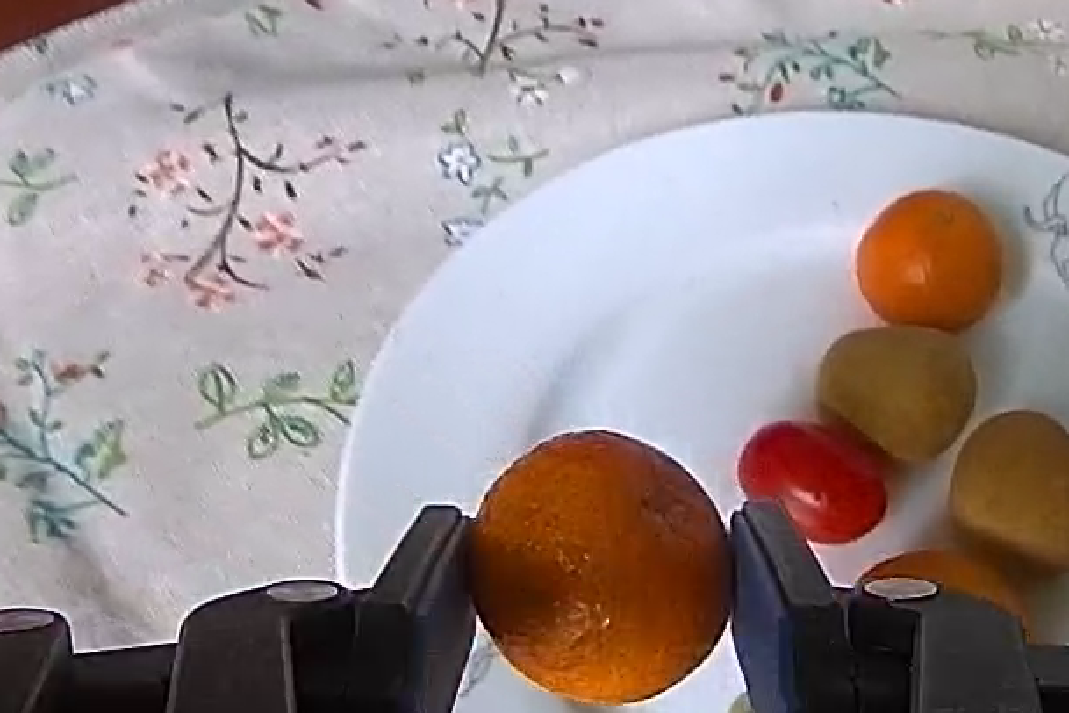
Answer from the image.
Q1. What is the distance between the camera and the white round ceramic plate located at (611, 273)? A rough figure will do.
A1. Approx. 26 centimeters.

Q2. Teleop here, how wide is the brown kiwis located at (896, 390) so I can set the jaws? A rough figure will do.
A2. Approx. 3 centimeters.

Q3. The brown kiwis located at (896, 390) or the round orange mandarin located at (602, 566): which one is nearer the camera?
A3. The round orange mandarin.

